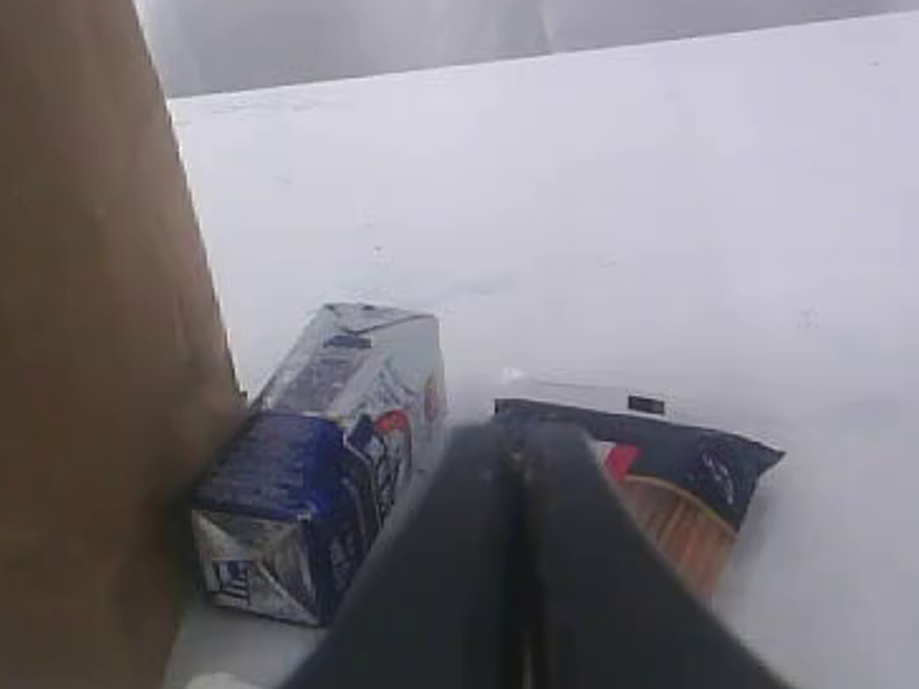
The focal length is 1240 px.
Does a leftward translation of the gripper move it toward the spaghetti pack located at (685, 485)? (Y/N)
N.
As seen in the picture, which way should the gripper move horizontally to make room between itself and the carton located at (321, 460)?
right
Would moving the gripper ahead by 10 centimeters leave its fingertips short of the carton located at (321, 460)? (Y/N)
Y.
